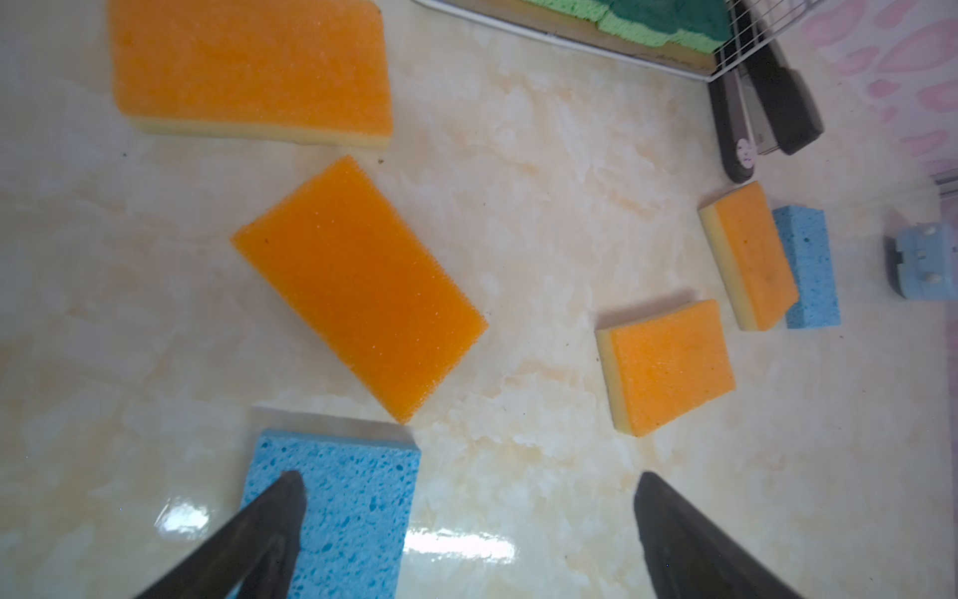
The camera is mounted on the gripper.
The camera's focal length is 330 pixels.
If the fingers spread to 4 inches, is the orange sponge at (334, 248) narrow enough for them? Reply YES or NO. YES
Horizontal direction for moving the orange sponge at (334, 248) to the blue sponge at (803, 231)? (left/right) right
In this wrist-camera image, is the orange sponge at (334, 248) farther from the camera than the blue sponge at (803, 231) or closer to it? closer
